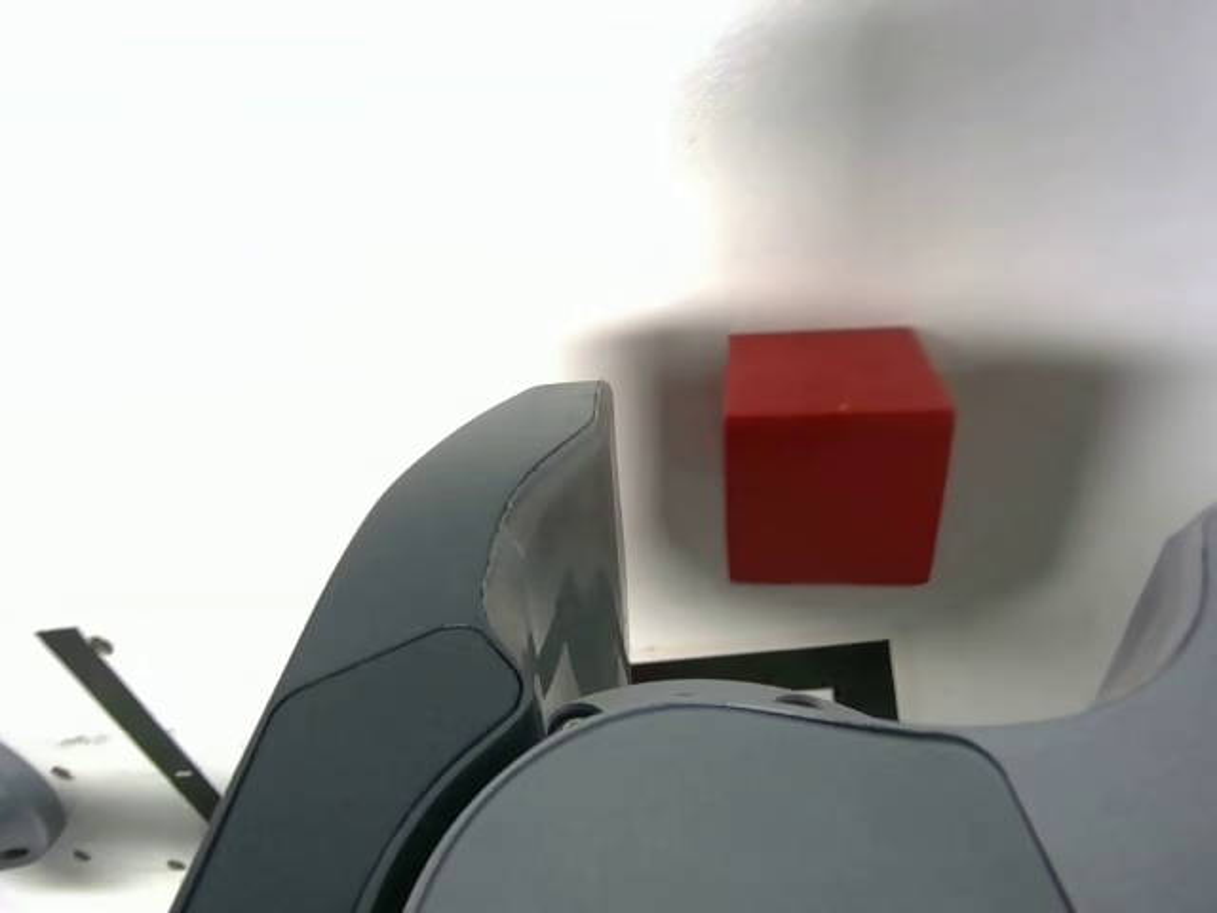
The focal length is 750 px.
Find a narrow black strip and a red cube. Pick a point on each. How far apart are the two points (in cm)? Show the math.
Narrow black strip: at (124, 714), depth ≈ 28.5 cm
Red cube: at (839, 451), depth ≈ 13.0 cm
Gap across the image ≈ 24.8 cm
Depth gap = 28.5 - 13.0 = 15.5 cm
Straight-line distance = √(gap across the image² + depth gap²) = √(24.8² + 15.5²) = 29.2 cm
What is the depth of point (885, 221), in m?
0.150
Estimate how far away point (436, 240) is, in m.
0.166
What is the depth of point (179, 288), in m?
0.183
